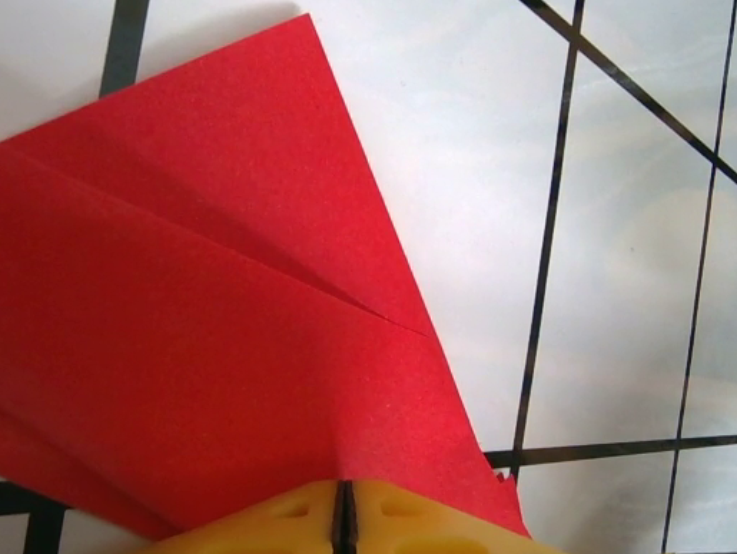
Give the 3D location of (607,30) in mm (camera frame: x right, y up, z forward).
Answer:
(61, 63, 149)

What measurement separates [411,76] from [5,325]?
76 millimetres

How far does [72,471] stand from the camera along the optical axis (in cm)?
6.5

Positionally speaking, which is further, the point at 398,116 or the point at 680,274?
the point at 680,274

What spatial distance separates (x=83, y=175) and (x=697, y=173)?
7.69 inches

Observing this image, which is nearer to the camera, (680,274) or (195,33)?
(195,33)

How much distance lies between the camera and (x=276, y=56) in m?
0.08

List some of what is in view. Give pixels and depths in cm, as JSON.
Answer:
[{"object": "folded paper", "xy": [168, 338], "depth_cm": 7.0}]

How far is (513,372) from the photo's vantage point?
0.13 meters

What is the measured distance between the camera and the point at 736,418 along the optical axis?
240mm

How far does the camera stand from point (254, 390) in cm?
7.9

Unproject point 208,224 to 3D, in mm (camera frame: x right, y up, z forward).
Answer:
(-21, 7, 74)

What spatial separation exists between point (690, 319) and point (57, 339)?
0.658 feet

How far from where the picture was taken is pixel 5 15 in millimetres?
60

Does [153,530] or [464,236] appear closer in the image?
[153,530]

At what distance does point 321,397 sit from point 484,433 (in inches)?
1.98

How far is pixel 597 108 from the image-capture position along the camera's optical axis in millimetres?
148

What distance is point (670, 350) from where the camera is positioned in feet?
0.62
